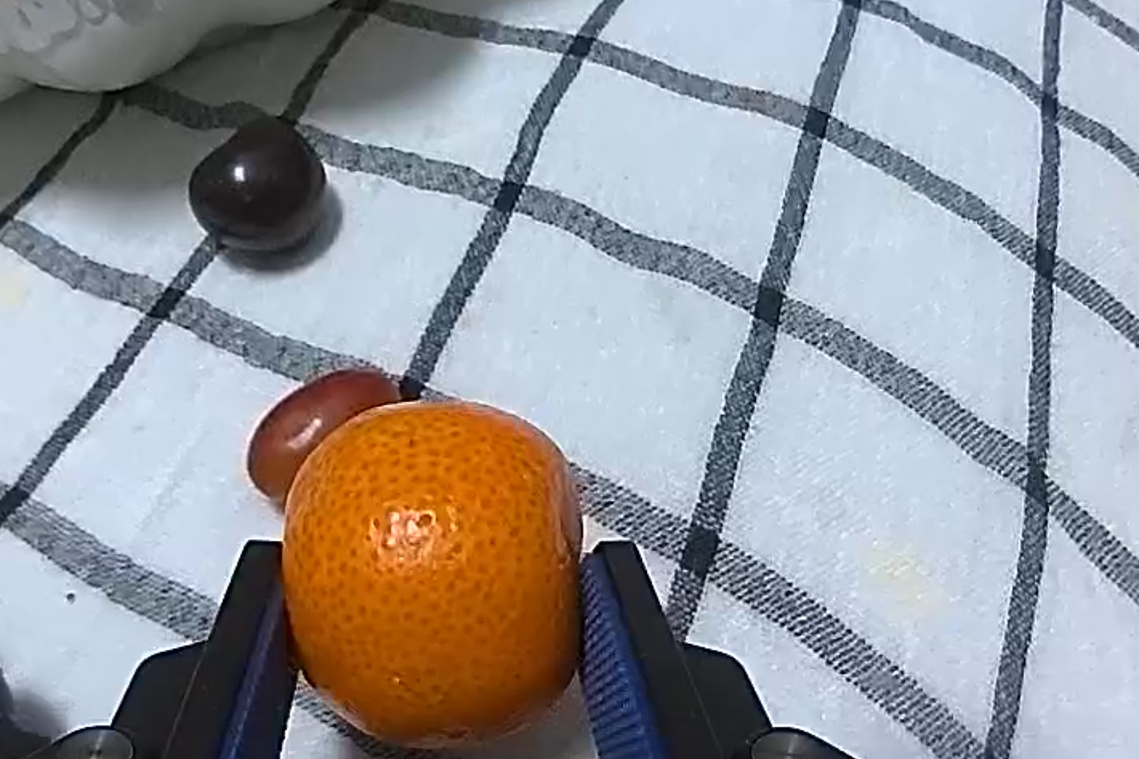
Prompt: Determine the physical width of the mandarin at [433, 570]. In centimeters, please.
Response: 3.4 cm

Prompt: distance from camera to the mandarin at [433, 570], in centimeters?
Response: 10.4 cm

